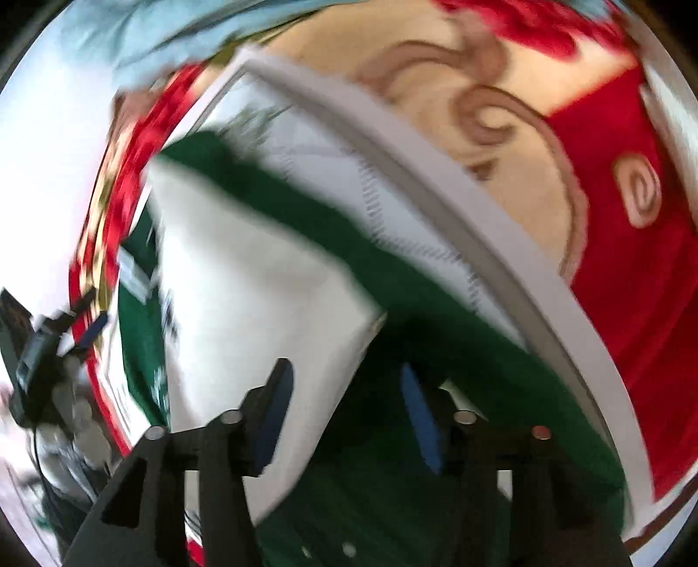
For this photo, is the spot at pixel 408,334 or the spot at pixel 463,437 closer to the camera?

spot at pixel 463,437

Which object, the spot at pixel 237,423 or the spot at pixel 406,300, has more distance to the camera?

spot at pixel 406,300

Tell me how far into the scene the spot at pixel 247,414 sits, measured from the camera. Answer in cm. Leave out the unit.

7.3

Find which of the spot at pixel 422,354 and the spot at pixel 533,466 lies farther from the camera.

spot at pixel 422,354

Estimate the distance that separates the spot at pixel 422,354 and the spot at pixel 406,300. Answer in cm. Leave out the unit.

2.5

